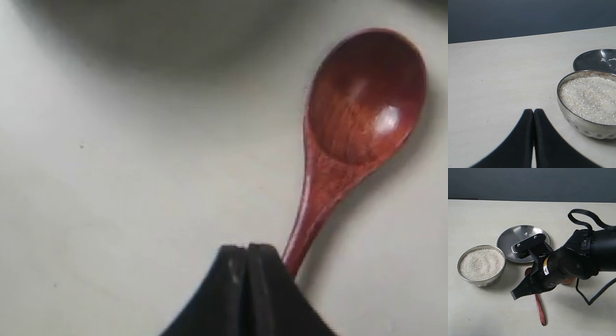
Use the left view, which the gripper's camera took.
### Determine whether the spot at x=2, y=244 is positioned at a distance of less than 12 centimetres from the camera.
no

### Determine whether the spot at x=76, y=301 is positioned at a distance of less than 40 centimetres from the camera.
yes

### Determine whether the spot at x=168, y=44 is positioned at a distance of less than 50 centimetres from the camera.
yes

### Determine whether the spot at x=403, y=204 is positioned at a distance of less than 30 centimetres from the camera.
yes

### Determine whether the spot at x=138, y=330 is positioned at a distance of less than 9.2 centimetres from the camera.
no

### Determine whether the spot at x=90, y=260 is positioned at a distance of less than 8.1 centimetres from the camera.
no

